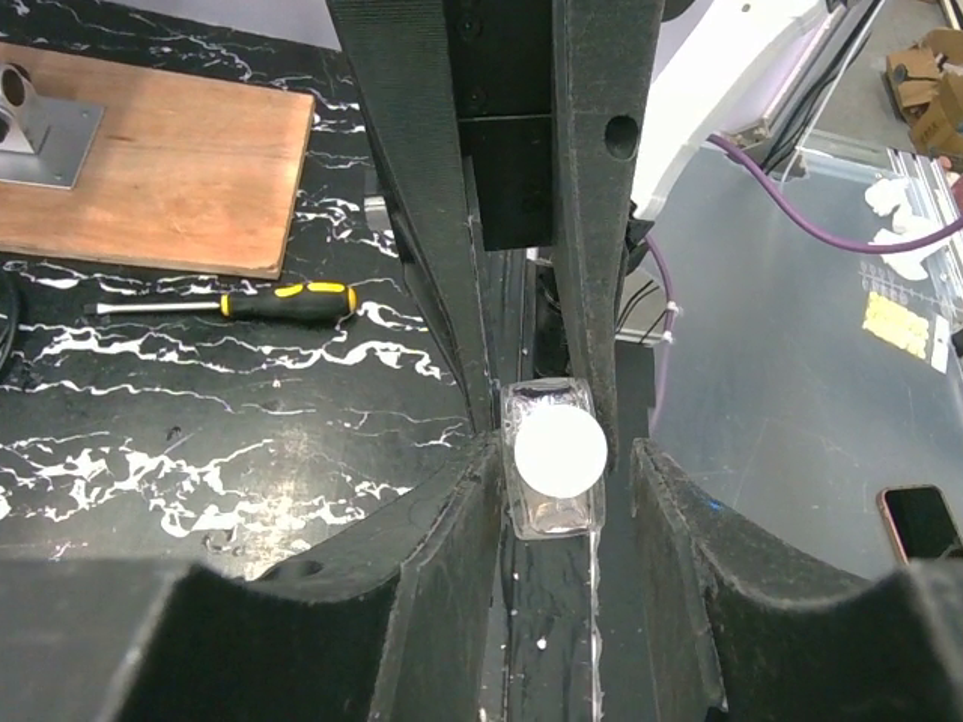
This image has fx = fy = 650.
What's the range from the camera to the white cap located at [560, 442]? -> around 109 mm
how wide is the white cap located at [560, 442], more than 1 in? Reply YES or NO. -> NO
